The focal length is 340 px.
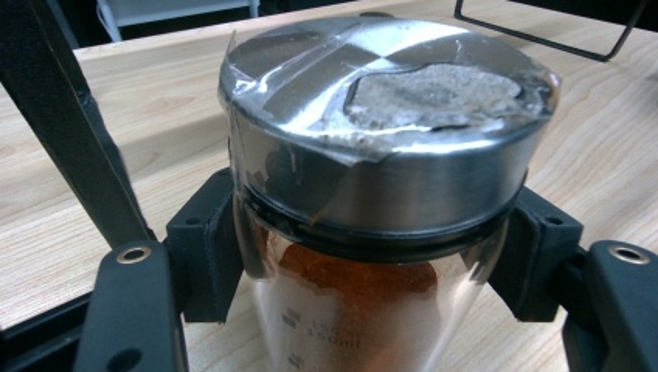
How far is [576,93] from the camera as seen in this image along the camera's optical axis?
35.9 centimetres

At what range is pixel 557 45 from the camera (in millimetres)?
476

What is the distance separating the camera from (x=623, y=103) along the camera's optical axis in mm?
343

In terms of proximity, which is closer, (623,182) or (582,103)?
(623,182)

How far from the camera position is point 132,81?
1.242 ft

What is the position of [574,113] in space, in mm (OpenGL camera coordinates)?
(238, 70, -324)

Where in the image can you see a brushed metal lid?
[380, 132]

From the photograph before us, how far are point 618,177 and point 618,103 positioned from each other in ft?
0.486

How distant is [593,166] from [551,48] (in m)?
0.293

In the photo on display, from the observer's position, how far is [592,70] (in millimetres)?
409

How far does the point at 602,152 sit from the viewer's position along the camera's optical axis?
274 mm

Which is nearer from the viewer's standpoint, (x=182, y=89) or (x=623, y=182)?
(x=623, y=182)

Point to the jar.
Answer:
(365, 309)

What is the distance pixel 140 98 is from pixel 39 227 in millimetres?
180

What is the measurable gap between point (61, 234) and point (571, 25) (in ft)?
2.445

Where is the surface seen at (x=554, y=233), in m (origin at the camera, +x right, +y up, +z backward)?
(0.048, -0.010, -0.072)

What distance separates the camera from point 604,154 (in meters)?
0.273

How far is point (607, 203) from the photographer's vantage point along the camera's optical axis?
226mm
